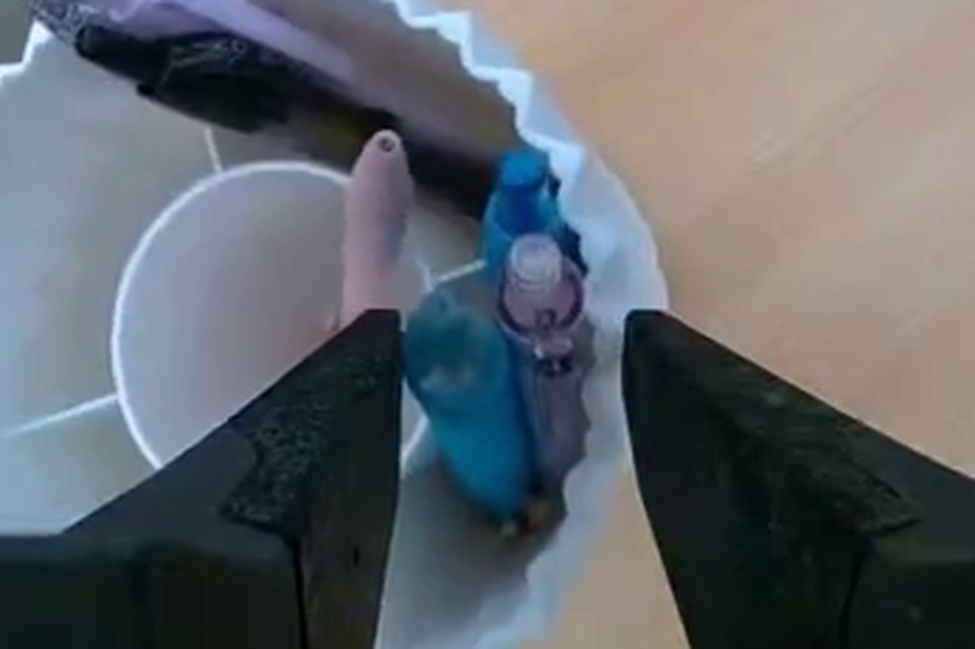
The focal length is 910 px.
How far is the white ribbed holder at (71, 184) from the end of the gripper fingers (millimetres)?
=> 94
